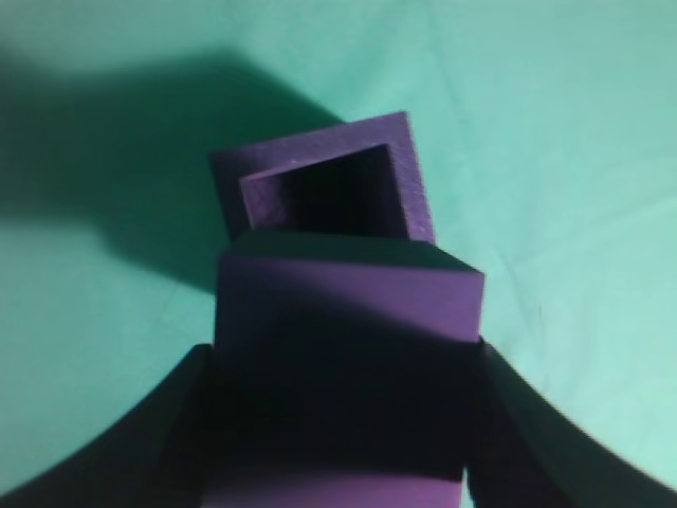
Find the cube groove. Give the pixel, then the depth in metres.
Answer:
[413,191], 0.216 metres

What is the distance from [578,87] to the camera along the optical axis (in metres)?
0.318

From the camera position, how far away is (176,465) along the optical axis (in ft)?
0.303

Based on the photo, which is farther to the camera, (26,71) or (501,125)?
(501,125)

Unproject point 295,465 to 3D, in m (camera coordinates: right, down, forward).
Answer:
(-0.009, 0.047, 0.107)

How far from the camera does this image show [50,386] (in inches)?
10.60

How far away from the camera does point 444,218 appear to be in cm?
30.5

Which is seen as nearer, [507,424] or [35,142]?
[507,424]

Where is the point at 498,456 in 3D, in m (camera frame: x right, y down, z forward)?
(0.029, 0.041, 0.098)

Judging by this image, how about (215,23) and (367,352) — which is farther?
(215,23)

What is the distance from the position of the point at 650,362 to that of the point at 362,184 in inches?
8.61

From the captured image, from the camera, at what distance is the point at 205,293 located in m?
0.281

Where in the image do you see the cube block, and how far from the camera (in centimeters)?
[349, 319], 10.6 centimeters

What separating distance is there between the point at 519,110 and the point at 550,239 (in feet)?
0.262

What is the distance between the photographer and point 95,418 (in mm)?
273

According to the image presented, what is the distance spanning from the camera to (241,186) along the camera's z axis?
0.206 m

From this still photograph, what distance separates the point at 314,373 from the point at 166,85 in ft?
0.719

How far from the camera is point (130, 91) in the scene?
0.274m

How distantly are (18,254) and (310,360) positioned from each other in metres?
0.224
